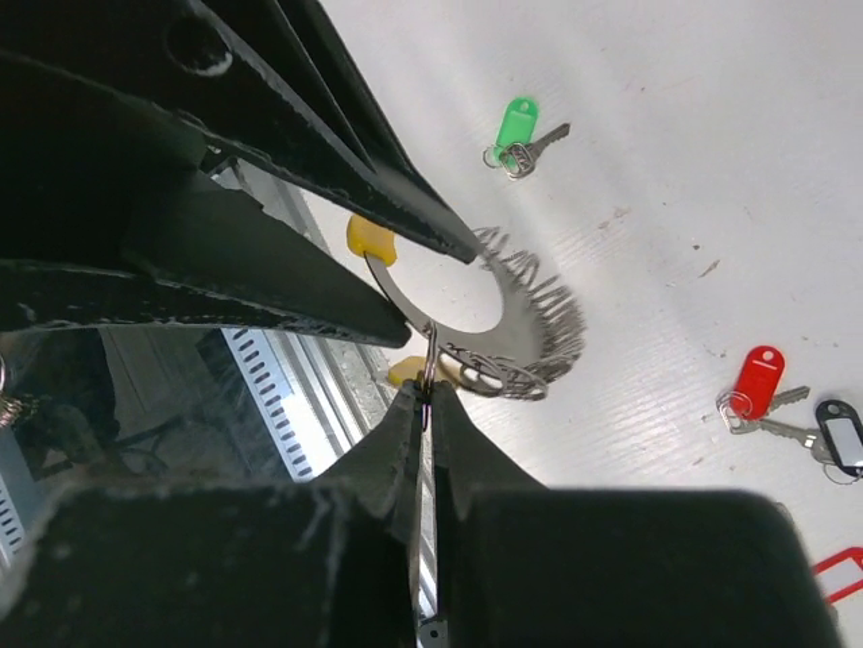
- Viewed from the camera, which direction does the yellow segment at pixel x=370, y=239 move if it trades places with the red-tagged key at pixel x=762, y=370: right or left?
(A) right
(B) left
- (A) right
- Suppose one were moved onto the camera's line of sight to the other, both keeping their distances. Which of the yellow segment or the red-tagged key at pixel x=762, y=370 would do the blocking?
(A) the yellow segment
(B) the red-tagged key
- (A) the yellow segment
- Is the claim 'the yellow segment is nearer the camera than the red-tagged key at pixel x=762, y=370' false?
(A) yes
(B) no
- (B) no
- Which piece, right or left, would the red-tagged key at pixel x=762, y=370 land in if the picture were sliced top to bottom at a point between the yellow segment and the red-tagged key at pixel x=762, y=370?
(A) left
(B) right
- (B) right
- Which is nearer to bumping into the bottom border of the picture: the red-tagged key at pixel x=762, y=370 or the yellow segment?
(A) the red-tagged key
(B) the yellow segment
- (A) the red-tagged key
